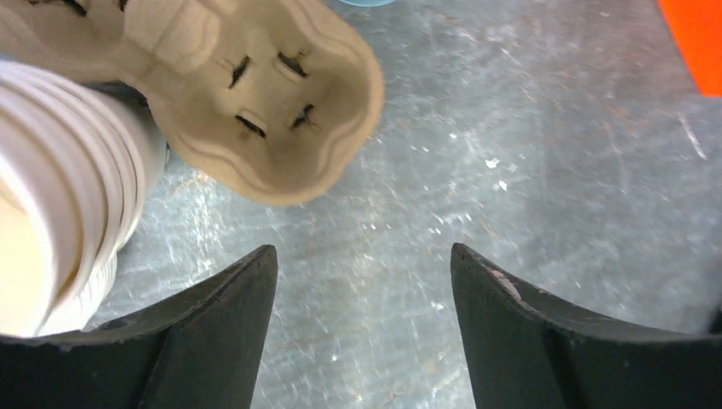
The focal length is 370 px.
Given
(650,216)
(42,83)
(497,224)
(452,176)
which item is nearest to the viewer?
(42,83)

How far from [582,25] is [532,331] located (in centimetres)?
32.5

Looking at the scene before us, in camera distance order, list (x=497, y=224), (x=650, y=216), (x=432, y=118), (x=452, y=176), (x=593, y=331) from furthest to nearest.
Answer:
1. (x=650, y=216)
2. (x=497, y=224)
3. (x=452, y=176)
4. (x=432, y=118)
5. (x=593, y=331)

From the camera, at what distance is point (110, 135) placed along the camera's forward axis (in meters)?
0.134

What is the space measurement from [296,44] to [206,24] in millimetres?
47

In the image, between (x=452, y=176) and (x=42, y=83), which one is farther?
(x=452, y=176)

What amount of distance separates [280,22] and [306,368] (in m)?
0.286

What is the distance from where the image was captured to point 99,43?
0.577ft

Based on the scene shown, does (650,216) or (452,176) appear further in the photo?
(650,216)

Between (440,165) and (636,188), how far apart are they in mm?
224

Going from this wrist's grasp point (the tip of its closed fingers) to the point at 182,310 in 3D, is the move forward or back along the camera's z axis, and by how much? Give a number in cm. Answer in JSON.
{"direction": "back", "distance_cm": 6.6}

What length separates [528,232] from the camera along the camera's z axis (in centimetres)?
35.5

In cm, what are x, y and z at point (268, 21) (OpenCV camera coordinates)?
(-5.2, -9.7, 19.2)

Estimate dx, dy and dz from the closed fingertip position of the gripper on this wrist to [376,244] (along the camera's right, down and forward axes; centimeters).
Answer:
(1.0, 1.5, 16.8)

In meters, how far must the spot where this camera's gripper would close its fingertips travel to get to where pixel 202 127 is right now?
0.114

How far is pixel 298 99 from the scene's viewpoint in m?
0.231

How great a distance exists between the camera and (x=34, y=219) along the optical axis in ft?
0.287

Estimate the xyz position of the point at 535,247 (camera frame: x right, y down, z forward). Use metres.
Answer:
(0.166, 0.041, 0.363)

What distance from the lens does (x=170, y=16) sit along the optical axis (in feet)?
0.541

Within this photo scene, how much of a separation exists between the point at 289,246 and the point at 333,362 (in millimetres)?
126

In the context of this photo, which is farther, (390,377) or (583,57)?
(390,377)

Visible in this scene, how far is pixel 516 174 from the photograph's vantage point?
33.2cm

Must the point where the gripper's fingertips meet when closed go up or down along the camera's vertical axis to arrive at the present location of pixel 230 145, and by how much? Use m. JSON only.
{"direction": "up", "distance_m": 0.051}

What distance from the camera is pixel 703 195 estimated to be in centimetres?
40.2

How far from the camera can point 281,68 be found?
0.220 metres

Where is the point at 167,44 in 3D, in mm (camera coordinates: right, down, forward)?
(-92, -74, 168)
